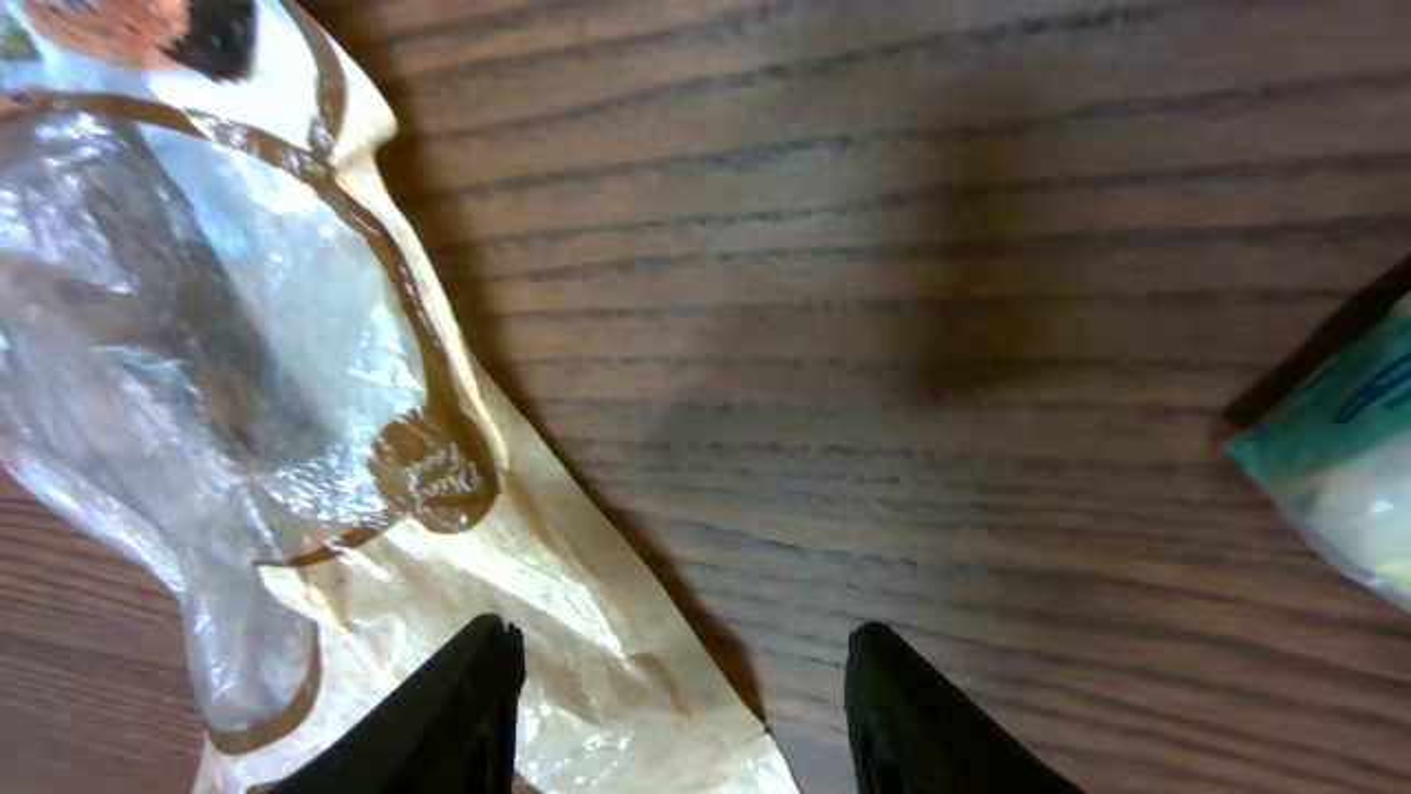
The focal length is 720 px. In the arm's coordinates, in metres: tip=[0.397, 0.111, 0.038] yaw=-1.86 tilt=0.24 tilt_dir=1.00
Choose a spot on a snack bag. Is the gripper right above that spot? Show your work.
Snack bag: at (261, 422)
Spot straight below the gripper: (753, 499)
Offset right in the image ≈ -0.091 m
Offset up in the image ≈ 0.015 m
Image right, in the arm's axes = (cos(yaw), sin(yaw)) = (cos(-1.86), sin(-1.86)) = (-0.285, -0.958)
Image up, in the arm's axes = (-sin(yaw), cos(yaw)) = (0.958, -0.285)
Move = offset right * image right + offset up * image up = -0.091 * (-0.285, -0.958) + 0.015 * (0.958, -0.285) = (0.040, 0.083) m
Target = tip + move = (0.397, 0.111) + (0.040, 0.083) = (0.437, 0.194) m
Distance to move = sqrt(0.040^2 + 0.083^2) = 0.092 m
Lined up (within 0.02 m)? 0.092 >= 0.02, so no
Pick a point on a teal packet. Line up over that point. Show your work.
Teal packet: at (1326, 448)
Spot straight below the gripper: (753, 499)
Offset right in the image ≈ 0.079 m
Offset up in the image ≈ 0.027 m
Image right, in the arm's axes = (cos(yaw), sin(yaw)) = (cos(-1.86), sin(-1.86)) = (-0.285, -0.958)
Image up, in the arm's axes = (-sin(yaw), cos(yaw)) = (0.958, -0.285)
Move = offset right * image right + offset up * image up = 0.079 * (-0.285, -0.958) + 0.027 * (0.958, -0.285) = (0.003, -0.083) m
Target = tip + move = (0.397, 0.111) + (0.003, -0.083) = (0.400, 0.028) m
Distance to move = sqrt(0.003^2 + (-0.083)^2) = 0.083 m
Lined up before the move (within 0.02 m)? 0.083 >= 0.02, so no
